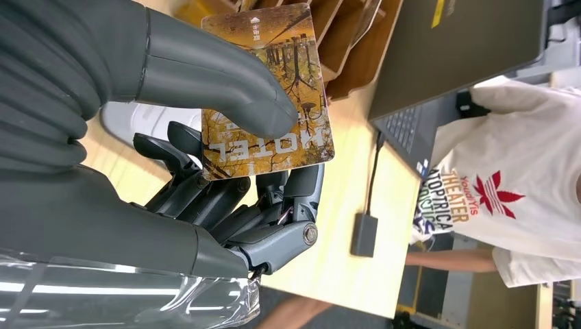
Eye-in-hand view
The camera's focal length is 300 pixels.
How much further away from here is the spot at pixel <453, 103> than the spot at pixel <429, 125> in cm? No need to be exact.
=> 219
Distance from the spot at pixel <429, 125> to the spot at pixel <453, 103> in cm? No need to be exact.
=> 259
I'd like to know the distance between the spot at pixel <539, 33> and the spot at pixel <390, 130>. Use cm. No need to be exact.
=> 25
